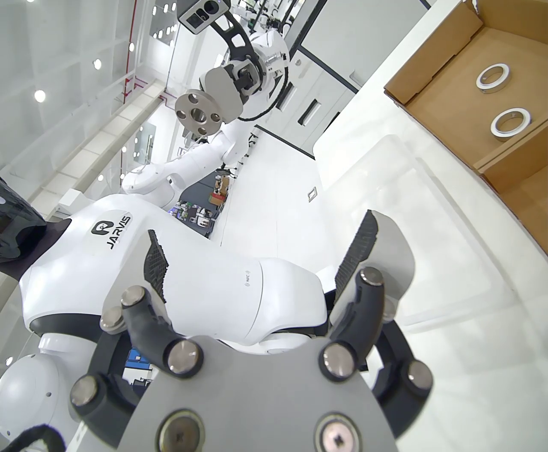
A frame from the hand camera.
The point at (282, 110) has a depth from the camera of 902 mm.
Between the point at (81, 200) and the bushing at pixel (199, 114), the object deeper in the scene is the point at (81, 200).
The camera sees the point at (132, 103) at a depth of 5227 mm.
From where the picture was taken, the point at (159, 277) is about 102 mm away.
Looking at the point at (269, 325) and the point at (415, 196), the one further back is the point at (269, 325).
